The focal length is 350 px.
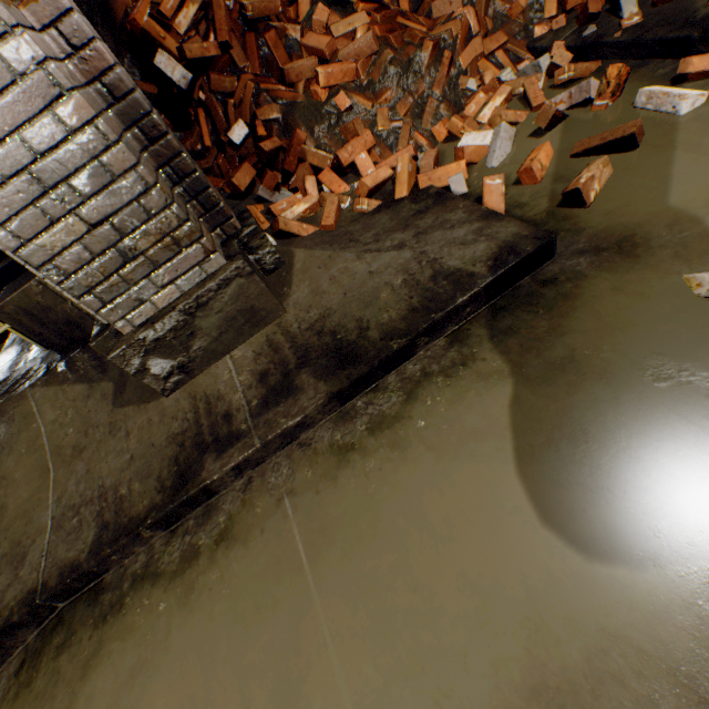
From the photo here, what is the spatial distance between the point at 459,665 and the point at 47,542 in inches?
81.3

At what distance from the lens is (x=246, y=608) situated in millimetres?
1337

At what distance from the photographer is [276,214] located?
2660 mm

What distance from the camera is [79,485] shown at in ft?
6.44

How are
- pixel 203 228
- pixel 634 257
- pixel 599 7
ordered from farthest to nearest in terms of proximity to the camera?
pixel 599 7 > pixel 203 228 > pixel 634 257

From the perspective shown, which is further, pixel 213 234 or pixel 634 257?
pixel 213 234

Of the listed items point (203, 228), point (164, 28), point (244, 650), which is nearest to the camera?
point (244, 650)

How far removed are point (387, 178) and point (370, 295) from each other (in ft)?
3.83

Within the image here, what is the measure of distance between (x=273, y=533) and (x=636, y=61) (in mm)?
3668

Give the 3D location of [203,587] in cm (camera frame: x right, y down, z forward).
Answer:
(-62, 96, 146)

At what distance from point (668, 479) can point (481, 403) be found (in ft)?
1.93

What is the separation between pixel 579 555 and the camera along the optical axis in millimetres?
1021

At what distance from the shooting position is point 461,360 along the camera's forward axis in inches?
62.4

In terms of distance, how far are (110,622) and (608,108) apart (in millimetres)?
3876

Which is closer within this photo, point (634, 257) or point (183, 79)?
point (634, 257)

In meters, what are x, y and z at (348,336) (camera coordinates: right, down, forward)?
(-0.03, -0.09, 1.79)

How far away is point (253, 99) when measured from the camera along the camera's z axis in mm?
2879

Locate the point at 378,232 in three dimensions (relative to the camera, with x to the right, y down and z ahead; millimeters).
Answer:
(148, -759, 2197)

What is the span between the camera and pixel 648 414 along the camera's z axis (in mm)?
1154

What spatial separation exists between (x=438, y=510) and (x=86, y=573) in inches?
65.9

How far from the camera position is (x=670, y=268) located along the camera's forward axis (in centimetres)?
142

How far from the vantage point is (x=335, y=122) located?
9.43 ft

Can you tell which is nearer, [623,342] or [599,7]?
[623,342]
